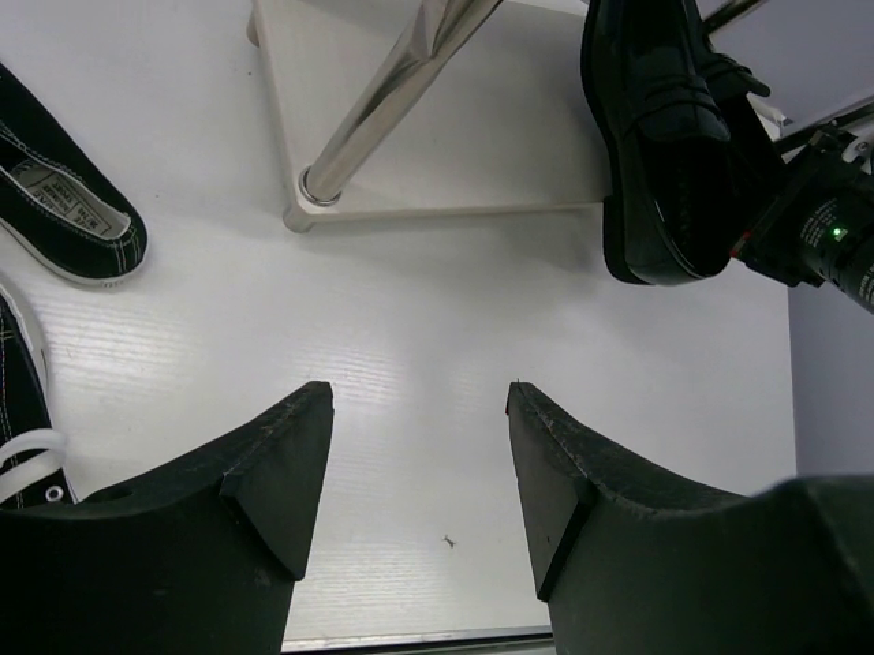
Input: Which fits the blank to make this false, farther from or closer to: 'the sneaker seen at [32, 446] is ___ the camera than the black loafer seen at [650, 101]'?
Output: farther from
Input: Would the black loafer need a longer hook than the sneaker to pull it in to the camera?
Output: yes
Input: If the black loafer stays put and the sneaker is nudged so they separate, which way is the sneaker nudged, left or right, as the camera sees it?
Output: left
Input: Which side of the black loafer, left or right in the camera view, faces away from the sneaker?
Output: right
